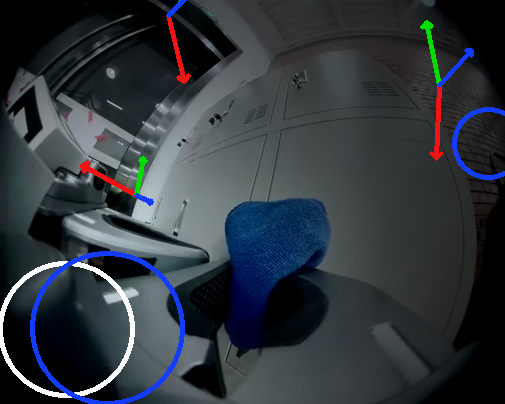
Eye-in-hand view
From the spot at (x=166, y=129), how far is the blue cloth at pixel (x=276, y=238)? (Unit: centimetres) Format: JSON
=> {"result_cm": 79.9}
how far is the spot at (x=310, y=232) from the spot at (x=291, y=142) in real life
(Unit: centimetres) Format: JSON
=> {"result_cm": 15.6}
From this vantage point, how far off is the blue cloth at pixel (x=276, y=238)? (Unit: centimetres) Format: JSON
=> {"result_cm": 7.2}
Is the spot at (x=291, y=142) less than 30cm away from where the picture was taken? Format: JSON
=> {"result": true}
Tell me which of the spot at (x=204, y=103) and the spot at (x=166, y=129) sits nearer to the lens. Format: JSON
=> {"result": "spot at (x=166, y=129)"}
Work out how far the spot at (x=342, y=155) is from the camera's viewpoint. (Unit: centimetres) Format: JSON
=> {"result_cm": 12.5}
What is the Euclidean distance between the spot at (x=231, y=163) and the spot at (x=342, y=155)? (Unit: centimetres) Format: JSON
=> {"result_cm": 20.2}
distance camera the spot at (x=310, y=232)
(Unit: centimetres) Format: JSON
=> {"result_cm": 7.2}
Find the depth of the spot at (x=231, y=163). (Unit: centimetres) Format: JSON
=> {"result_cm": 24.7}
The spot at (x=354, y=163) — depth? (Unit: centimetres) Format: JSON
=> {"result_cm": 11.4}
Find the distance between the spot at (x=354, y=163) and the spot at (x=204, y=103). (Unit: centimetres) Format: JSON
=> {"result_cm": 99.3}
